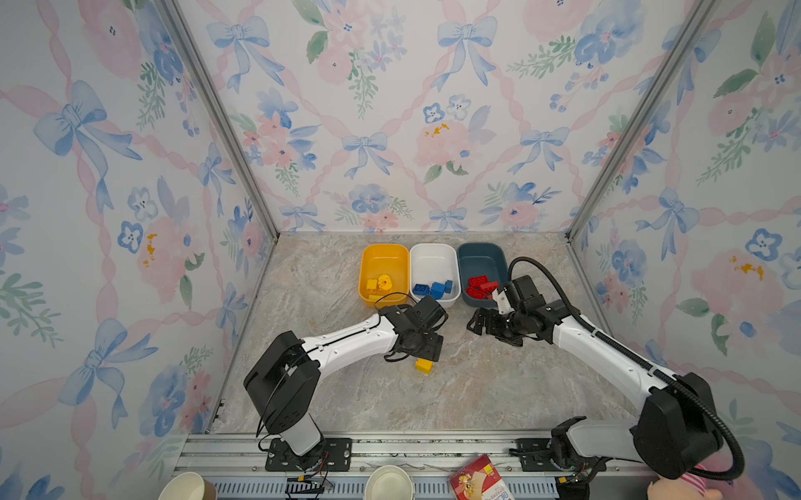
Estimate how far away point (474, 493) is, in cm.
67.7
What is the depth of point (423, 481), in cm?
73.1
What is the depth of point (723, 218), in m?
0.666
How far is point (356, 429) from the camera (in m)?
0.797
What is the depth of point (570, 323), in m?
0.568
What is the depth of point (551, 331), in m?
0.589
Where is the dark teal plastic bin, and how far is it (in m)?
(488, 260), 1.134 m
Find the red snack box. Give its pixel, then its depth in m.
(479, 478), 0.695 m
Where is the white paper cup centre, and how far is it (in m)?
(392, 482), 0.727 m
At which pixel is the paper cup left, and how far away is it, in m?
(186, 484), 0.647 m
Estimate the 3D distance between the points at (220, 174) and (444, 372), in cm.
87.5
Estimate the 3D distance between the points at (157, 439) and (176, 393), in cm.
9.6
